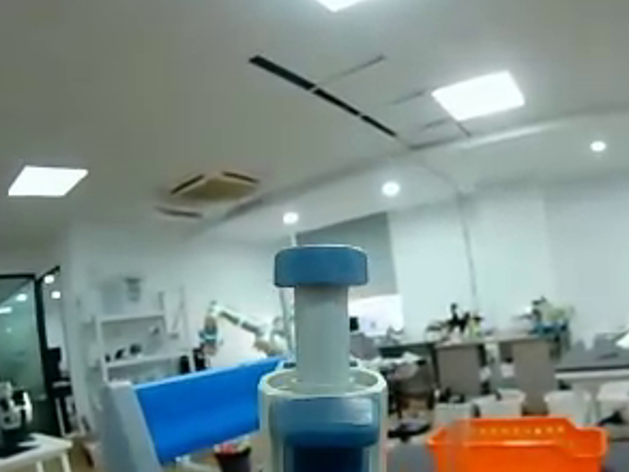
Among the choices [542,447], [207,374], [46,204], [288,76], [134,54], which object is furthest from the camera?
[46,204]

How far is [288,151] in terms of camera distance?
4.05 m

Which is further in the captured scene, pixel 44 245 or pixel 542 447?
pixel 44 245

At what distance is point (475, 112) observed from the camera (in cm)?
345.0

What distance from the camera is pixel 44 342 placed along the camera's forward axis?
5128mm

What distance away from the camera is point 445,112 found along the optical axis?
356.1cm

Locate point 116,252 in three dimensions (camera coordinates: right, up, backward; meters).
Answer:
(-2.246, -0.093, -4.904)

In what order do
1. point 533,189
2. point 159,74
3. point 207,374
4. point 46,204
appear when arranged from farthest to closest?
1. point 533,189
2. point 46,204
3. point 159,74
4. point 207,374

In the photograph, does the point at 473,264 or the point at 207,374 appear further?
the point at 473,264

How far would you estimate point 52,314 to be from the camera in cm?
522.7

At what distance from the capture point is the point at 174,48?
2.32m

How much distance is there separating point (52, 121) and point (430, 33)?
2.41 meters

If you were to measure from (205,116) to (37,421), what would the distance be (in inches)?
171.29

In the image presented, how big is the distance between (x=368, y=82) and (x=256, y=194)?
2.37m

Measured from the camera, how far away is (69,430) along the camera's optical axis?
4.83 meters

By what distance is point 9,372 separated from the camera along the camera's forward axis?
15.163ft

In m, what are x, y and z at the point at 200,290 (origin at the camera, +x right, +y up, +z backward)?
(-1.423, -0.653, -5.581)

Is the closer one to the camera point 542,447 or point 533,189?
point 542,447

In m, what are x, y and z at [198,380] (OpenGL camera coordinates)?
(-0.105, -0.127, -0.385)

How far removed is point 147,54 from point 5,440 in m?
2.07

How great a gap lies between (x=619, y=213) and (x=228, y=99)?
170.91 inches

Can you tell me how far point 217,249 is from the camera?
19.656 ft

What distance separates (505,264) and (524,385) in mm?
1842
